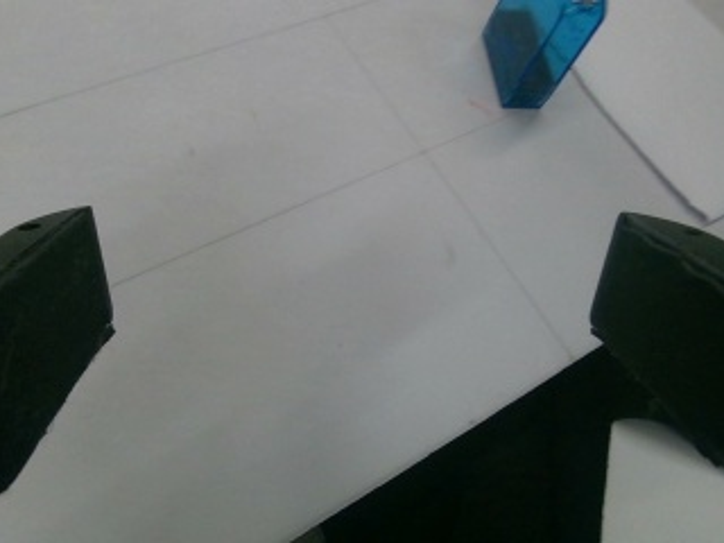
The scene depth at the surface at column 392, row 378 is 17 cm.
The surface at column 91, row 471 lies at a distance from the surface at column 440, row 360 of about 12 cm.
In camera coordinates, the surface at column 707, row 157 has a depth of 25 cm.
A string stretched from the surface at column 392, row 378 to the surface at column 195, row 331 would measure 7 cm.
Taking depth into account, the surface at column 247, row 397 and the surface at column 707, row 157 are 24 cm apart.
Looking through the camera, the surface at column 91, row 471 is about 14 cm away.
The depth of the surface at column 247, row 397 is 16 cm.
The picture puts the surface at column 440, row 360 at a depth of 18 cm.
